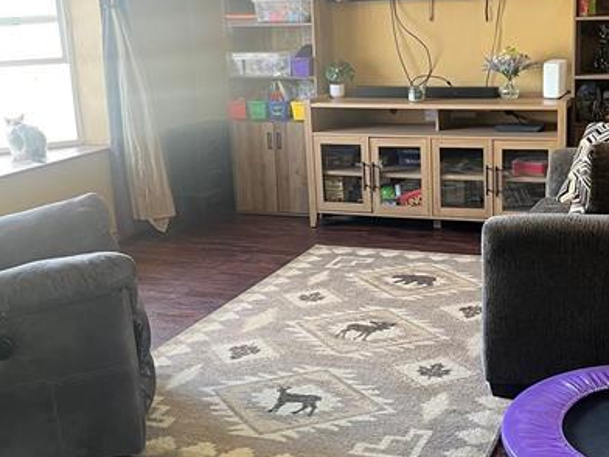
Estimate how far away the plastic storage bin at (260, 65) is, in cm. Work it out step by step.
Opposite edges: (229, 64), (291, 65)
Real size ≈ 40.8 cm
Size in pixels = sqrt((291 - 229)^2 + (65 - 64)^2) = 62 px
Focal length ≈ 830 px
Depth = focal length * real size / size in pixels = 830 * 40.8 / 62 = 546.2 cm
